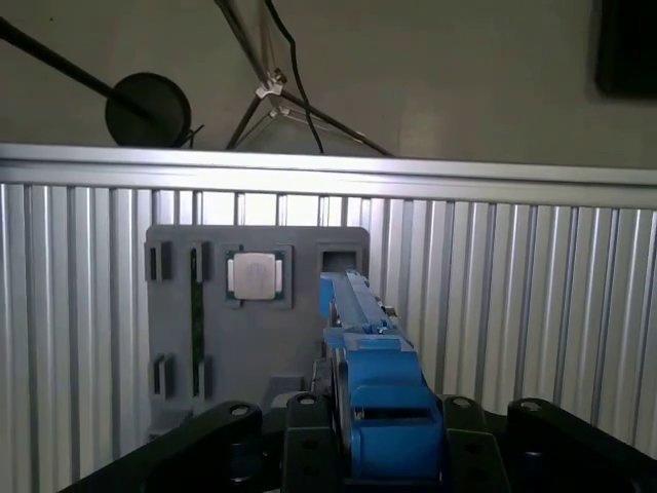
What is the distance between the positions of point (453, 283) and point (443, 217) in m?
0.065

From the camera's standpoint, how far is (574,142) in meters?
1.200

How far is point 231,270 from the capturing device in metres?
0.369

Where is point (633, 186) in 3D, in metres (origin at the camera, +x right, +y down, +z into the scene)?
(0.298, -0.064, 0.392)

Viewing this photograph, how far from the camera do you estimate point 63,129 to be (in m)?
1.195

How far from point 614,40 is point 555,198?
108.3cm

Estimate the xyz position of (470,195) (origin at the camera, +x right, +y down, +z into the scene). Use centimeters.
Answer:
(13.8, -5.5, 39.3)

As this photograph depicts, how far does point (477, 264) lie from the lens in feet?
1.294

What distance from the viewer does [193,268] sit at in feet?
1.170

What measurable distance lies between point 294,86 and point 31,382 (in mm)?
1028

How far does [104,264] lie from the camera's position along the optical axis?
384mm

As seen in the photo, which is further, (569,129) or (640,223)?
(569,129)

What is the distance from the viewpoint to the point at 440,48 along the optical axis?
119.1 cm

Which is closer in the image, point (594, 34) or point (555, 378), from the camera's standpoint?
point (555, 378)

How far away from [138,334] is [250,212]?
0.521 feet

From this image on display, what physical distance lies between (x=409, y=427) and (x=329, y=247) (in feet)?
0.913

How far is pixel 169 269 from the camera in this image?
37.1 cm

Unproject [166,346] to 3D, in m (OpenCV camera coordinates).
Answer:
(-0.151, 0.089, 0.380)

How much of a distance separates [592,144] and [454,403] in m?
1.374

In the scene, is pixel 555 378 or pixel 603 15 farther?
pixel 603 15

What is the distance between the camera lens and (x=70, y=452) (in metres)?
0.390
